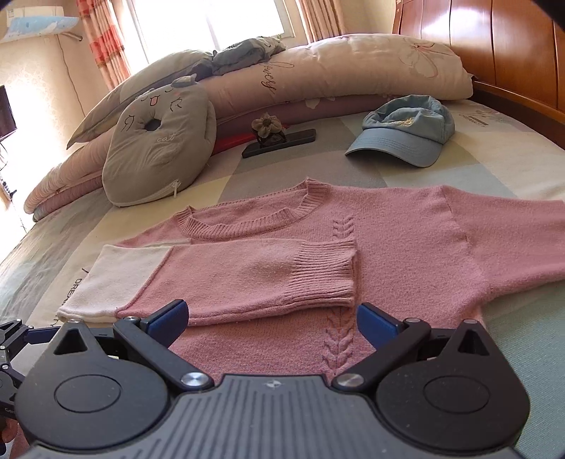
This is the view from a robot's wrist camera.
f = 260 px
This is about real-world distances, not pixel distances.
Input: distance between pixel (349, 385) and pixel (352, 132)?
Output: I'd say 21.0 inches.
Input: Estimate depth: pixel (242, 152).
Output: Around 22.0 inches.
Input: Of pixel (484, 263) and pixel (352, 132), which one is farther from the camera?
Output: Pixel (352, 132), by depth.
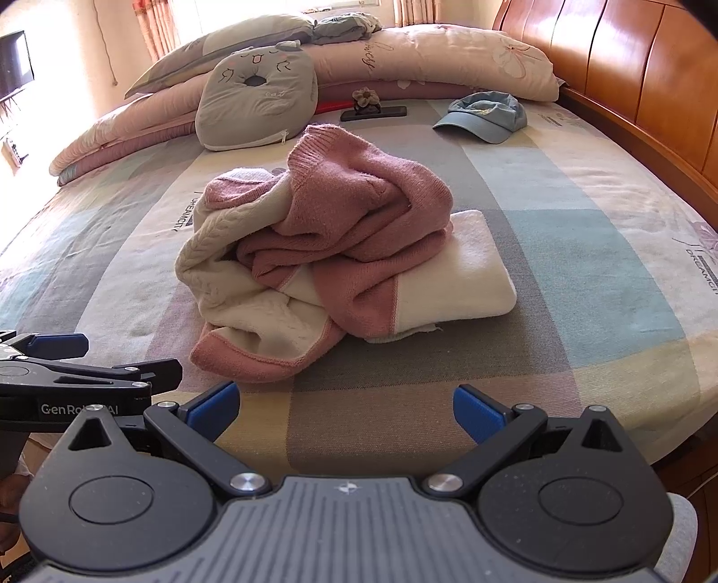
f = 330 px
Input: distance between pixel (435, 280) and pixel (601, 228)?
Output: I'd say 11.7 inches.
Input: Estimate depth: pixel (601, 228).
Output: Around 13.6 inches.
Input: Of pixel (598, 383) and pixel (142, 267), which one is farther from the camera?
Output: Pixel (142, 267), by depth.
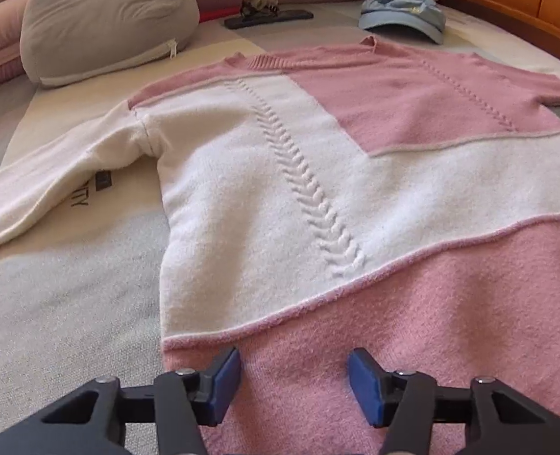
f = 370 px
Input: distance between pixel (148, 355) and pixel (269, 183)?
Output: I'd say 5.3 inches.
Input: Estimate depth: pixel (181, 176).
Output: Around 9.9 inches.
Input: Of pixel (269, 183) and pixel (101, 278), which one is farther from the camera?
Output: Pixel (269, 183), by depth.
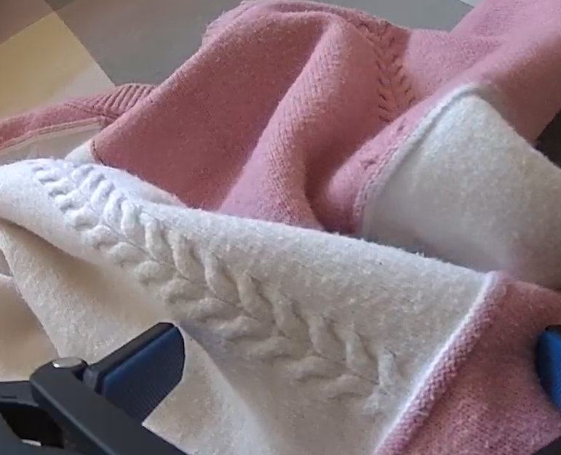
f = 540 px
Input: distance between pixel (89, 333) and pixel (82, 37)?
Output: I'd say 12.1 inches.
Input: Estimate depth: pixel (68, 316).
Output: Around 7.3 inches.
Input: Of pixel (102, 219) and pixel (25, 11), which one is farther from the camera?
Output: Pixel (25, 11), by depth.
